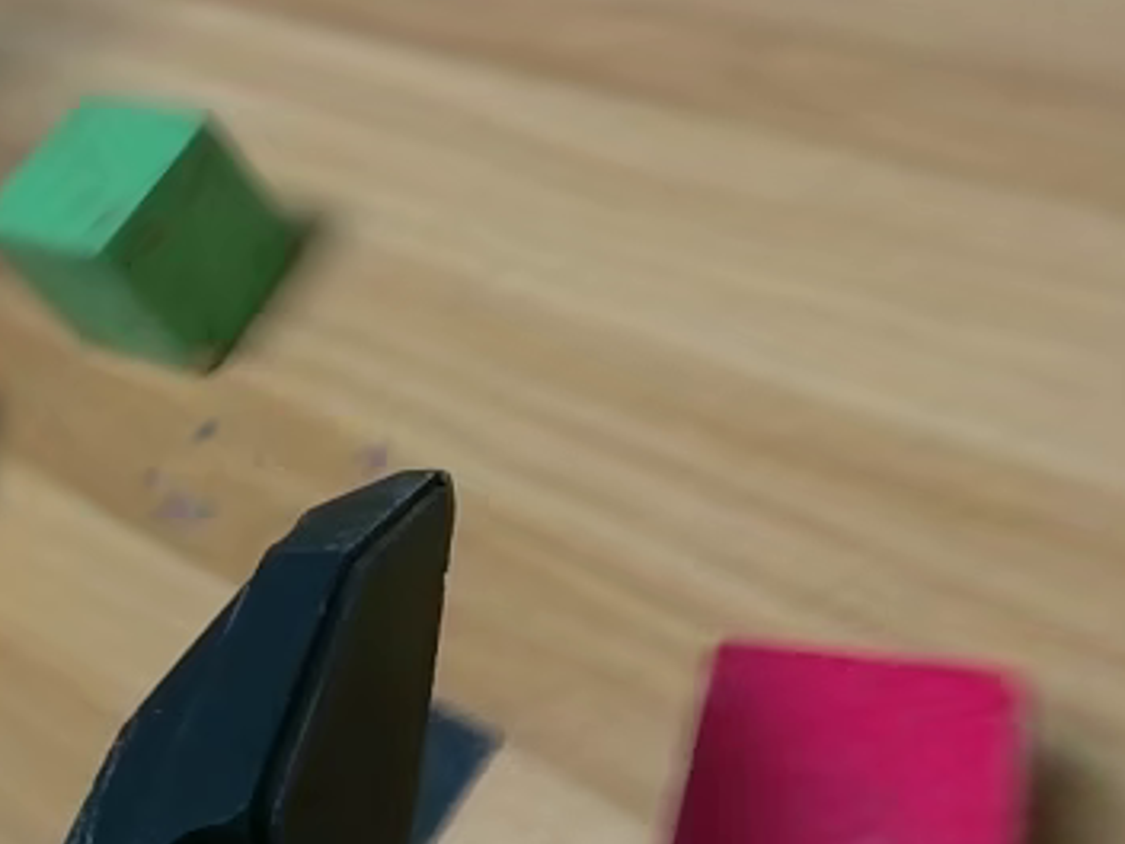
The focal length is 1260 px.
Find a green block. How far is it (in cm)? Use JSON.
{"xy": [135, 218], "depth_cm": 24.0}
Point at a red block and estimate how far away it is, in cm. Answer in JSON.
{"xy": [854, 810], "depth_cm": 13.6}
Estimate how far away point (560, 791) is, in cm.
19.1
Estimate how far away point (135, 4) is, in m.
0.364
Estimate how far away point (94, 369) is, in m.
0.276
